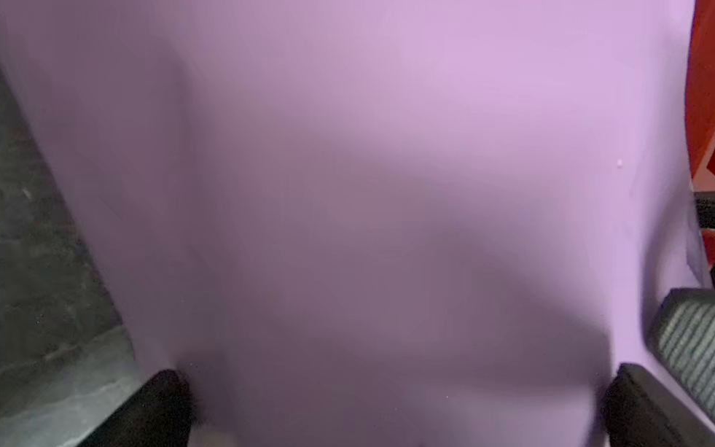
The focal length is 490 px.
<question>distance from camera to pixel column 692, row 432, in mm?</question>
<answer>It's roughly 77 millimetres from the lens.</answer>
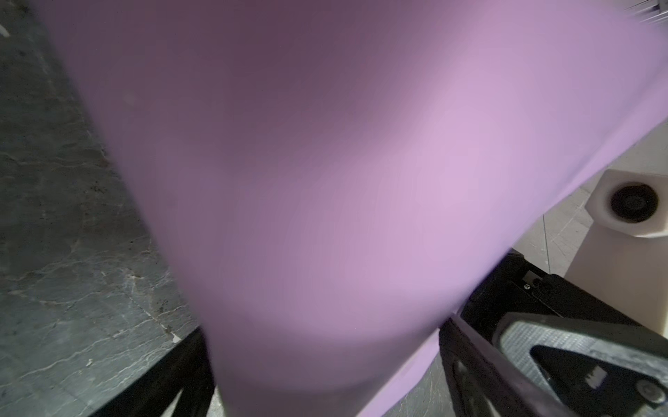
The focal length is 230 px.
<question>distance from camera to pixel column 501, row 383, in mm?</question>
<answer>It's roughly 63 millimetres from the lens.</answer>
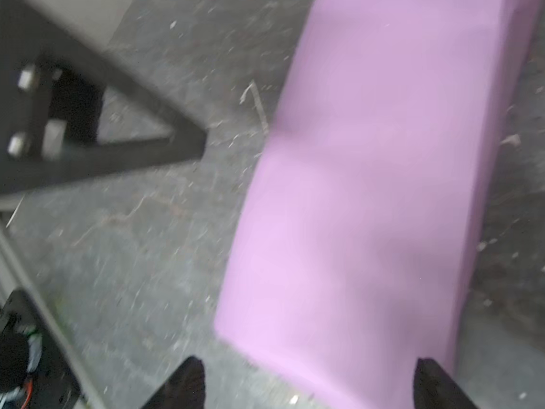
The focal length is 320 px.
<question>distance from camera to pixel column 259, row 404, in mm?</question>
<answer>It's roughly 259 millimetres from the lens.</answer>
